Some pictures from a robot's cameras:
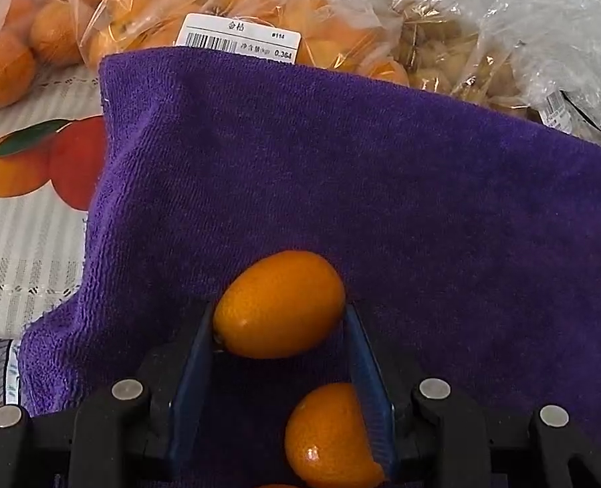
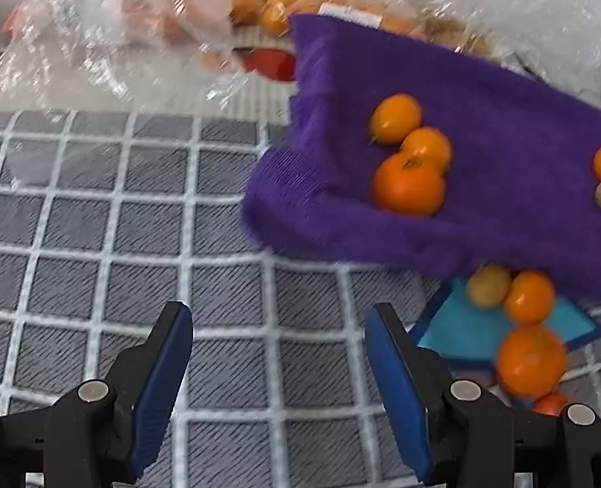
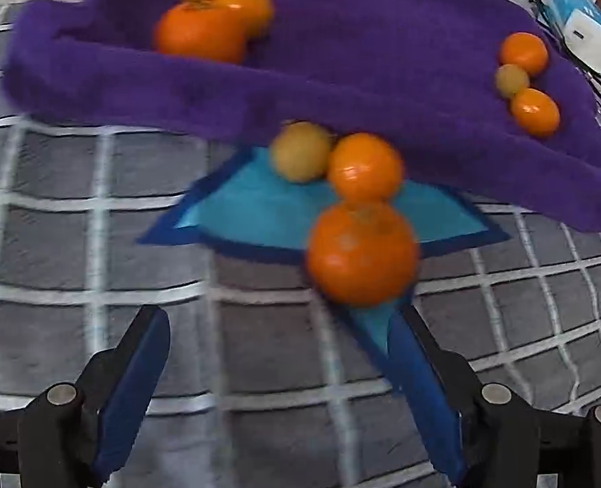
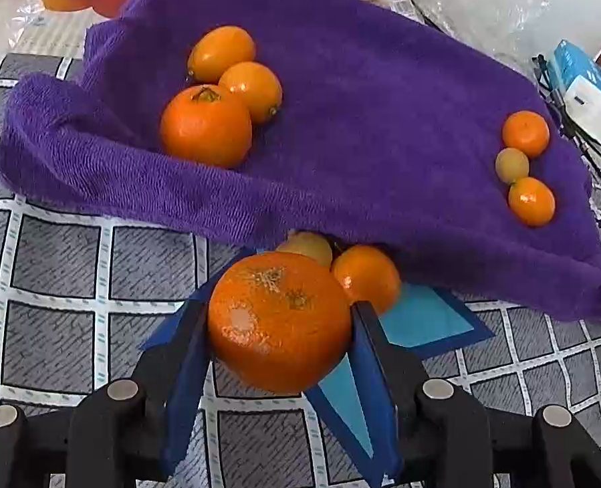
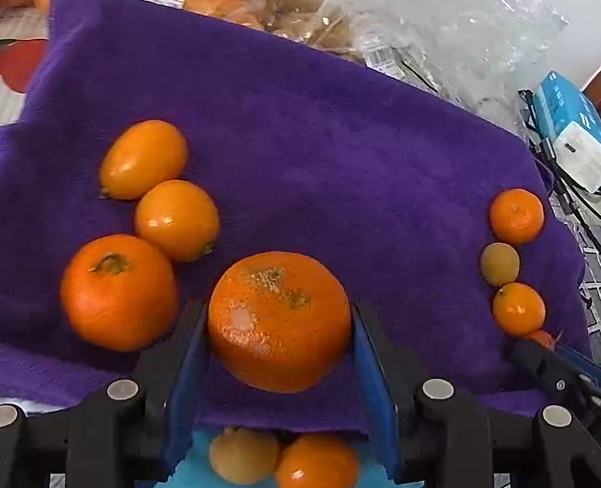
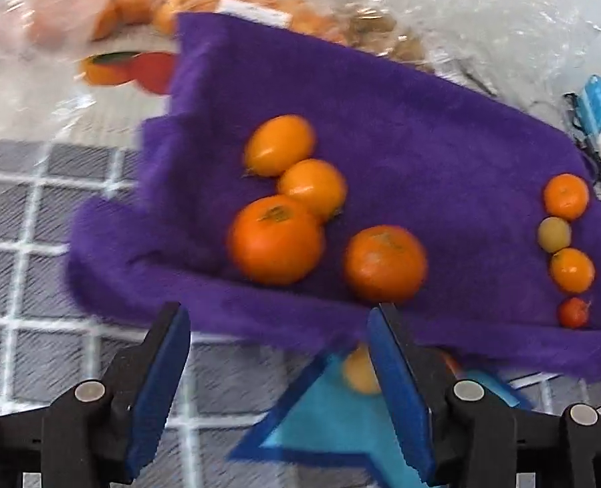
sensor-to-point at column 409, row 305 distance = 21.6 cm
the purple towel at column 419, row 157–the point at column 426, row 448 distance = 23.9 cm
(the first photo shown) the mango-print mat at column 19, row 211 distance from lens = 14.4 cm
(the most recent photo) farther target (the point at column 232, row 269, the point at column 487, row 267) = The point at column 487, row 267
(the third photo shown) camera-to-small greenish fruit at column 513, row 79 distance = 24.4 cm
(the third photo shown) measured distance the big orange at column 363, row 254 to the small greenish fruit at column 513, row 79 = 20.3 cm
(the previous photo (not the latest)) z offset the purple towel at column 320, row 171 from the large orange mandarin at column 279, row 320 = 12.8 cm
